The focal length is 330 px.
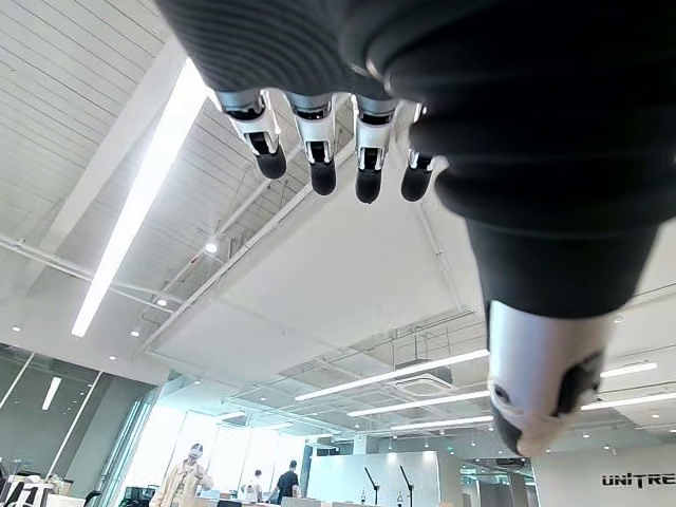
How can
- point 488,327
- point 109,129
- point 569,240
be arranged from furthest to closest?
point 109,129 → point 488,327 → point 569,240

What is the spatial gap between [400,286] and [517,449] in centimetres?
250.8

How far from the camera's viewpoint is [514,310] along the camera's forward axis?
83 mm

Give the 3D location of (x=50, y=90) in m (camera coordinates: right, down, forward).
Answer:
(-1.981, -1.223, 2.210)

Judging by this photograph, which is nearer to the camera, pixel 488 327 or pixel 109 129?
pixel 488 327

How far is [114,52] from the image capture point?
78.66 inches

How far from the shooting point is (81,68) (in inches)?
81.90

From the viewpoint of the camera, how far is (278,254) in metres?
2.511

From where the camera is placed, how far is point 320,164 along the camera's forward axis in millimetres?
166

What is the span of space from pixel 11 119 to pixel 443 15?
11.689 feet

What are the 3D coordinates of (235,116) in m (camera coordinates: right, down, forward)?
(-0.035, -0.049, 0.105)

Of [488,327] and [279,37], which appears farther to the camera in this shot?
[488,327]

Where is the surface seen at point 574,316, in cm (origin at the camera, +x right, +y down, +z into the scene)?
(5.2, 1.0, 7.5)

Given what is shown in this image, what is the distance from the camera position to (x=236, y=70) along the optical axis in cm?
7.9

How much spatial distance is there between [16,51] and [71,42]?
395 mm

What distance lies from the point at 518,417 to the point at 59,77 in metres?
3.083

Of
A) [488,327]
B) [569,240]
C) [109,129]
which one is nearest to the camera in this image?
[569,240]

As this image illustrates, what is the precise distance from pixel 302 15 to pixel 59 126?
331.9 centimetres

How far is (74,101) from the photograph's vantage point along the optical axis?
7.455 ft

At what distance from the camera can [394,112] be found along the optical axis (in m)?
0.124

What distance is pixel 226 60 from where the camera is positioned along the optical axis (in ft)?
0.252

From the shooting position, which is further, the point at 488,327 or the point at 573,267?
the point at 488,327

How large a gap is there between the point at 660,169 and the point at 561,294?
0.029 meters
